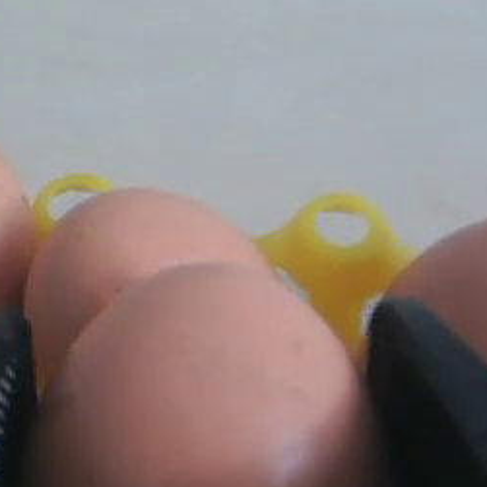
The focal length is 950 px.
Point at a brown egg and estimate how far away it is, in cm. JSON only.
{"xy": [204, 470], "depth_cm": 8.6}
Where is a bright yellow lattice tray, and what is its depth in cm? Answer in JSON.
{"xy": [342, 276], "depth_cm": 16.3}
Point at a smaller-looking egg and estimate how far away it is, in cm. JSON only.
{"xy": [123, 235], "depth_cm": 14.1}
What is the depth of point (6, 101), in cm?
25.0
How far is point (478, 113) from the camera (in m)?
0.23
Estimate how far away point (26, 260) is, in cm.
15.9
